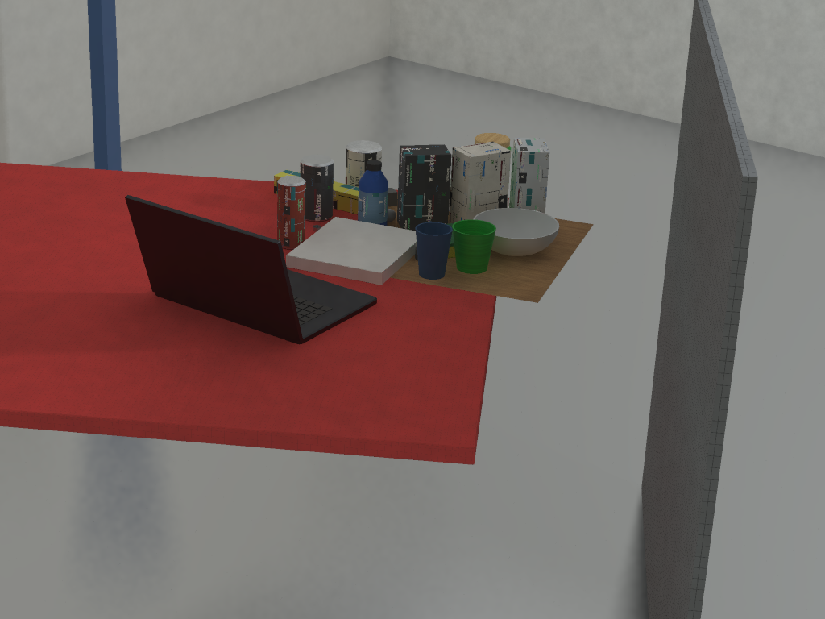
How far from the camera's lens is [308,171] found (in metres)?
3.219

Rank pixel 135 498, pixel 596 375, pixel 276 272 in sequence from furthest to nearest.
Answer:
pixel 596 375 → pixel 135 498 → pixel 276 272

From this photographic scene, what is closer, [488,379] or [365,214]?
[365,214]

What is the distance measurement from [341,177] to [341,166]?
0.381 feet

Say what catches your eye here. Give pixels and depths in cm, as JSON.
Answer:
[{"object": "bowl", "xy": [520, 230], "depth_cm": 321.5}, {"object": "box", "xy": [354, 251], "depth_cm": 306.4}]

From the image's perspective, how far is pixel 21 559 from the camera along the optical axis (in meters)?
3.336

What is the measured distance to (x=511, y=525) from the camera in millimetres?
3527

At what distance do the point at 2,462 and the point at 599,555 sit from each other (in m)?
1.353

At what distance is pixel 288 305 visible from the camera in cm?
269.0

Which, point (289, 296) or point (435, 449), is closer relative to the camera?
point (435, 449)

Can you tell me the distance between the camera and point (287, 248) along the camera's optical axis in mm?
3119

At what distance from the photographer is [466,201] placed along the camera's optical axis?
3.206 m

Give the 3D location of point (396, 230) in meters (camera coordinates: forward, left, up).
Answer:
(3.167, 0.030, 0.152)

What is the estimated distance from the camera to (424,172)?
3187 mm

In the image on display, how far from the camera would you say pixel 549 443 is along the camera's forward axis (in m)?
3.871

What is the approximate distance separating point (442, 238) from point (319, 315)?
0.981ft

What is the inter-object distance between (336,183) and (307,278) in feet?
1.440

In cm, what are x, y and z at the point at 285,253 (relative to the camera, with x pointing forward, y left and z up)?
(310.7, 24.1, 10.6)
